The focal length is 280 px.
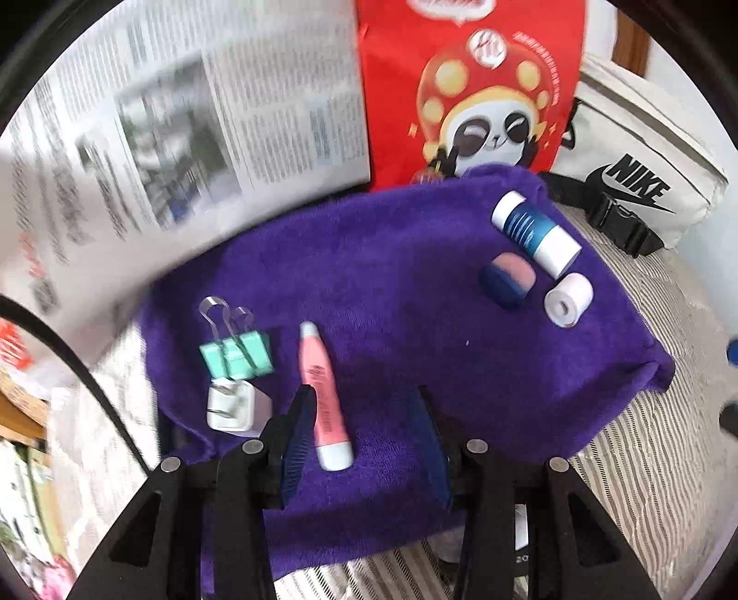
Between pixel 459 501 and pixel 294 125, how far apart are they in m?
0.199

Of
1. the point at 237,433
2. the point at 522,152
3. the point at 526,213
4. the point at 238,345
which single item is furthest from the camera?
the point at 522,152

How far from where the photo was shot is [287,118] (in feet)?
0.446

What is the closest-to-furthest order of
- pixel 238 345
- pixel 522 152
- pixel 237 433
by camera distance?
pixel 237 433 < pixel 238 345 < pixel 522 152

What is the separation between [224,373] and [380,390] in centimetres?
9.6

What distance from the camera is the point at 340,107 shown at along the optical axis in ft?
0.468

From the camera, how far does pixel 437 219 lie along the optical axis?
0.690 feet

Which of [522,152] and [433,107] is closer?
[433,107]

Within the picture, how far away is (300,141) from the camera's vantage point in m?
0.150

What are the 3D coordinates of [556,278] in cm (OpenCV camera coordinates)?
(14.3, -3.1, 17.4)

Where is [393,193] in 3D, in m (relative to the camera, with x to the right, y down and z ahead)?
(0.022, -0.095, 0.195)

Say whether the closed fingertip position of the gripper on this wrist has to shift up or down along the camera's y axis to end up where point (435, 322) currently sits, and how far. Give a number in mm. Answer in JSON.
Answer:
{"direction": "up", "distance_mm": 33}

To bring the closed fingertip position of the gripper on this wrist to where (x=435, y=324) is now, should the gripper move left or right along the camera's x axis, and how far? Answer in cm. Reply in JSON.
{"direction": "right", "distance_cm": 4.6}

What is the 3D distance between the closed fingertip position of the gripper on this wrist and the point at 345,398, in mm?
32

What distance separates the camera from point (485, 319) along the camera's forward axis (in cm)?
17.7

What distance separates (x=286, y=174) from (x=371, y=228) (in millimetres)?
75

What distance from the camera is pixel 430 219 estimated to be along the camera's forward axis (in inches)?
8.25

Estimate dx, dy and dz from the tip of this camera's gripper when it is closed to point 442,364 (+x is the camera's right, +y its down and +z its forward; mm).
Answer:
(47, -8, 34)

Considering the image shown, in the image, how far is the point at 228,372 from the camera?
157mm

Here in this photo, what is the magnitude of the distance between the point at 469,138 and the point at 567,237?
109 millimetres

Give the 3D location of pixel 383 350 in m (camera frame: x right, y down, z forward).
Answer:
(0.012, 0.018, 0.171)

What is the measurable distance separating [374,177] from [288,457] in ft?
0.644

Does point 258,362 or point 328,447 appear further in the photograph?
point 258,362

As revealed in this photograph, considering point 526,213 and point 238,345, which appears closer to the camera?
point 238,345

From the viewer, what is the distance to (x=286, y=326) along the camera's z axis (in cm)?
18.2

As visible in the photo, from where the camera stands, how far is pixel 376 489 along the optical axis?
0.133 meters

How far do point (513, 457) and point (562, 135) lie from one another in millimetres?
315
